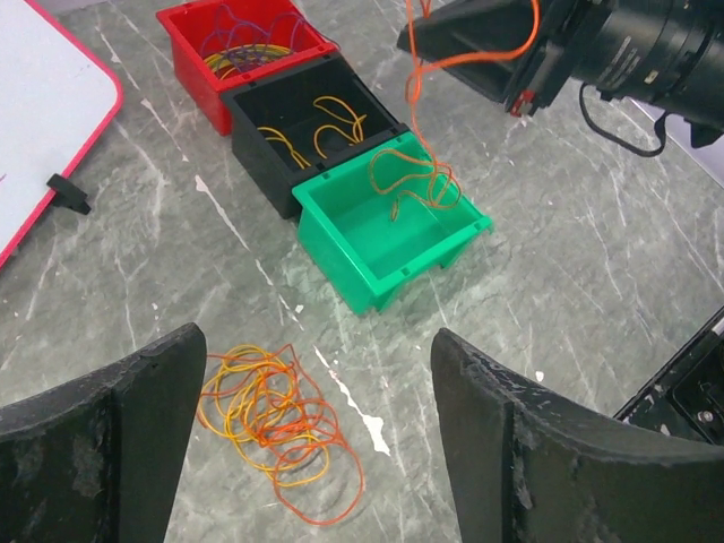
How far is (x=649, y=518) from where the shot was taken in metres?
0.053

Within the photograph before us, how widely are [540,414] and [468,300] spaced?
0.429 meters

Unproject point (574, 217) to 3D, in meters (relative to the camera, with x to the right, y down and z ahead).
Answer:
(0.250, -0.064, 0.590)

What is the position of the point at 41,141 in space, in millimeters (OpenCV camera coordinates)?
(-275, -111, 401)

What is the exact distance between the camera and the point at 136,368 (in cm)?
10.0

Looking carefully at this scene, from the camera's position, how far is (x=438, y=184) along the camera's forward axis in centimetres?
51.3

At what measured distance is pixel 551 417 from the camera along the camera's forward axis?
0.266ft

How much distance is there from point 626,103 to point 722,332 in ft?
1.124

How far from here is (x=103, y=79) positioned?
0.443m

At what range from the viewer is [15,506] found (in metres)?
0.059

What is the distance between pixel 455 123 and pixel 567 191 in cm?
15.9

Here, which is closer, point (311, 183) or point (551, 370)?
point (311, 183)

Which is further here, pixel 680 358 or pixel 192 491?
pixel 680 358

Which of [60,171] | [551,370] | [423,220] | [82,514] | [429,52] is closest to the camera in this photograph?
[82,514]

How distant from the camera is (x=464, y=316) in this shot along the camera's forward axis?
19.49 inches

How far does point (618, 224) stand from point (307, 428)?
0.447 m

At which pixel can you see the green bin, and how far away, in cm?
(345, 255), 40.1 cm

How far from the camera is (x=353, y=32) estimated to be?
643 mm
